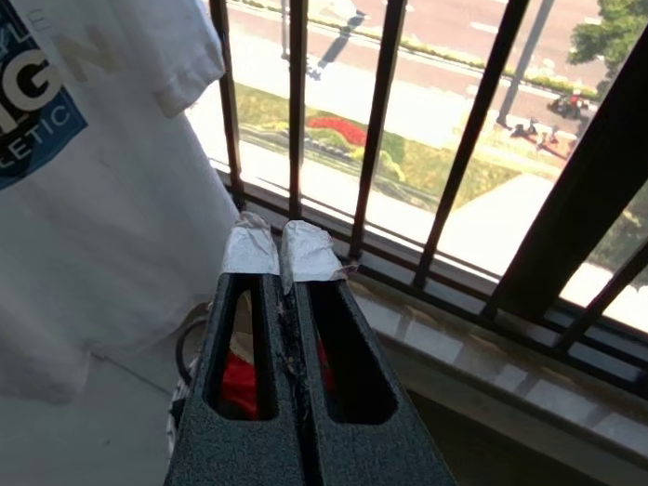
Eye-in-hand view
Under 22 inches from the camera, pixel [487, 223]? No.
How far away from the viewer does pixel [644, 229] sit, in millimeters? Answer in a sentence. In camera coordinates, pixel [644, 229] has a depth of 893 millimeters.
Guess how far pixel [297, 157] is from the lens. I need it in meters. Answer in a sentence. From where the picture was taken, pixel [297, 157] is about 1.066 meters away.
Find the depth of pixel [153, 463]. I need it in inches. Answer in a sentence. The estimated depth of pixel [153, 463] from the camera is 48.0 inches.
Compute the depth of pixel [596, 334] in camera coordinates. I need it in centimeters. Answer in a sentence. Pixel [596, 334] sits 109.8 centimeters from the camera.
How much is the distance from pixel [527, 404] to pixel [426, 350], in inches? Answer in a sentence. The real-world distance between pixel [527, 404] and pixel [426, 350] is approximately 7.6 inches.
